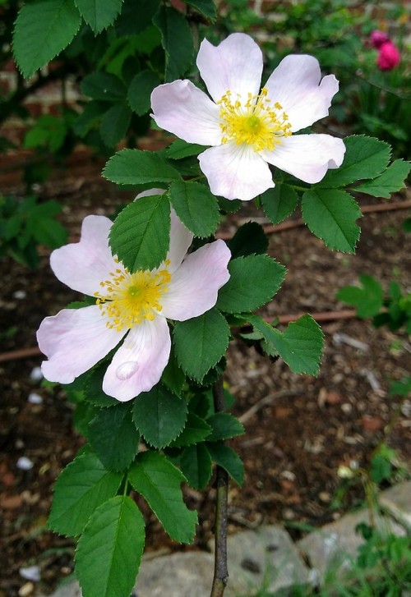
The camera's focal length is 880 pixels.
> The green leaf located at x=163, y=494 — depth?
Approximately 28.9 cm.
> Report the depth value at the pink rose flower located at x=126, y=307.
Approximately 29.5 cm.
> Given 60 cm, is the white rose blossom located at x=251, y=118 nearer the camera than that? Yes or no?
Yes.
> distance from camera to point x=64, y=485?
Approximately 29.6 cm.
> Distance, the white rose blossom located at x=251, y=118 to the yellow flower center located at x=132, y=296?
Approximately 7.1 cm.
